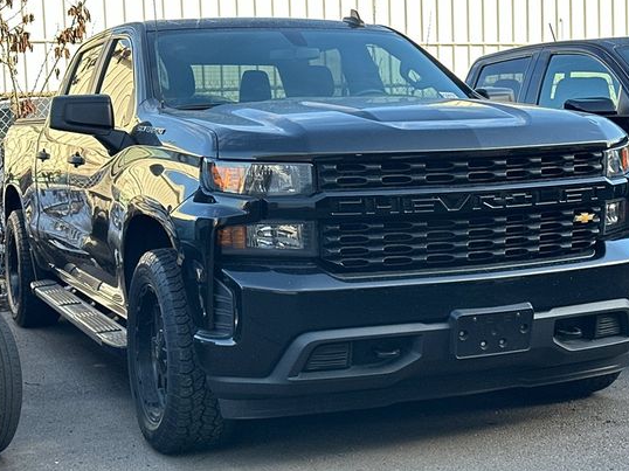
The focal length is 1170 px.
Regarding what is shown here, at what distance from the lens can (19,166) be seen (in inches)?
301

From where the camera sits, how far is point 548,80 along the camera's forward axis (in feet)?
24.0

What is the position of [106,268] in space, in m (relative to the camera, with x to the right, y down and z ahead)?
(-1.00, 0.16, 5.63)

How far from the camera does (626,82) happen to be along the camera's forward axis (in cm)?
653

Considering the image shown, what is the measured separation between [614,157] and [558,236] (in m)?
0.46

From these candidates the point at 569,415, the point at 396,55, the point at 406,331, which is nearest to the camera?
the point at 406,331

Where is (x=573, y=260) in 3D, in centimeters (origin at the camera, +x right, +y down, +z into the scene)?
(103, 10, 465)

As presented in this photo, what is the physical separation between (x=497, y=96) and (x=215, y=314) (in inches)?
93.6

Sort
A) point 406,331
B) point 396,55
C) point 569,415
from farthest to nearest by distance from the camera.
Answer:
1. point 396,55
2. point 569,415
3. point 406,331

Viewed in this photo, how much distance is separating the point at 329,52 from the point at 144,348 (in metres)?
1.87

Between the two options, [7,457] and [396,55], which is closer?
[7,457]

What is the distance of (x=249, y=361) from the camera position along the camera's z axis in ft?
14.0

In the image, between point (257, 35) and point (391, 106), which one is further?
point (257, 35)

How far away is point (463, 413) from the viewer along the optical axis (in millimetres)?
5298

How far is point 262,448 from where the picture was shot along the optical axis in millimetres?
4854

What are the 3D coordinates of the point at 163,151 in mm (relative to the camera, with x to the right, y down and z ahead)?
(-631, -351, 4868)

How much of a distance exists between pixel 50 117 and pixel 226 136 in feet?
3.97

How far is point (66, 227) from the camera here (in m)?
6.38

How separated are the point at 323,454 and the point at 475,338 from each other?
87 centimetres

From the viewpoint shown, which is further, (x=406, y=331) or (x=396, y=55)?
(x=396, y=55)

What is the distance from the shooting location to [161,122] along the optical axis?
16.5 feet

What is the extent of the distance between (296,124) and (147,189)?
2.60ft

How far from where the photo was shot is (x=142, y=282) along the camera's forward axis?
15.8 ft
